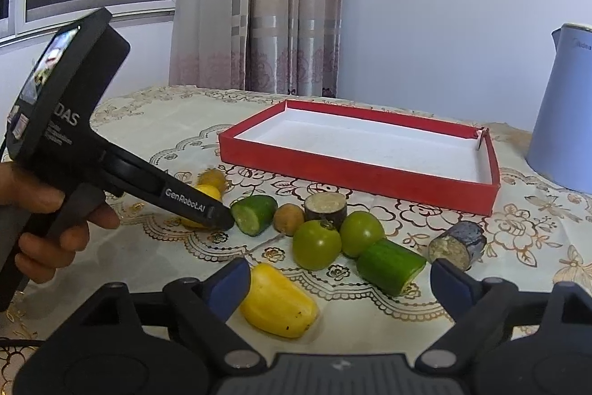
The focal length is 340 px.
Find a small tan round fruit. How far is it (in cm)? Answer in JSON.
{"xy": [289, 217], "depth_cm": 26.5}
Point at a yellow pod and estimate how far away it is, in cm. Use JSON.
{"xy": [276, 307], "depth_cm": 17.8}
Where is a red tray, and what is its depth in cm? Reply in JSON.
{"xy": [444, 165], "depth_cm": 41.6}
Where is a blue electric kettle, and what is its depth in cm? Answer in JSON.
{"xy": [579, 144], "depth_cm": 37.1}
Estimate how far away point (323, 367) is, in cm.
5.5
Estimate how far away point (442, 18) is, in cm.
104.8
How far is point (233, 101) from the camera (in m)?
0.631
